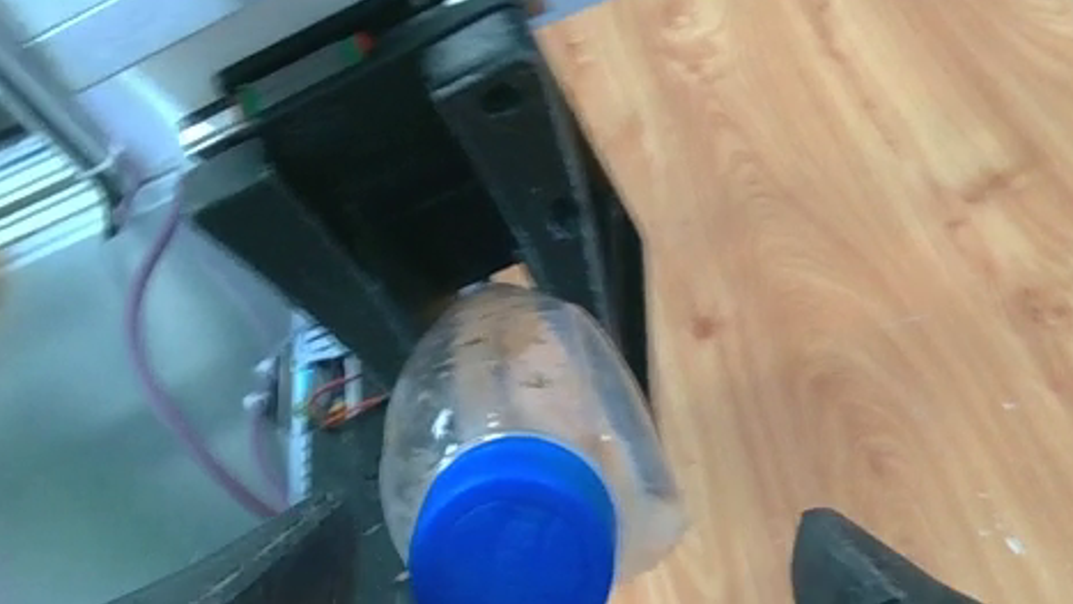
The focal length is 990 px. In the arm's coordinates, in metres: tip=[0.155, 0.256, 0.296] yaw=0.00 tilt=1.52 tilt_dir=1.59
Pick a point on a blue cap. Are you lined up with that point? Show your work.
Blue cap: pixel (515, 538)
Going straight down, the gripper lands at: (571, 519)
Error right in the picture ≈ -0.003 m
Error up in the picture ≈ -0.009 m
Picture right, in the arm's axes = (cos(yaw), sin(yaw)) = (cos(0.00), sin(0.00)) = (1.000, 0.000)
Picture up, in the arm's axes = (-sin(yaw), cos(yaw)) = (0.000, 1.000)
Move = error right × picture right + error up × picture up = -0.003 × (1.000, 0.000) + (-0.009) × (0.000, 1.000) = (-0.003, -0.009) m
New position = tip + move = (0.155, 0.256) + (-0.003, -0.009) = (0.152, 0.247) m
Length of the move = √((-0.003)² + (-0.009)²) = 0.009 m
Lined up (within 0.02 m)? 0.009 < 0.02, so yes
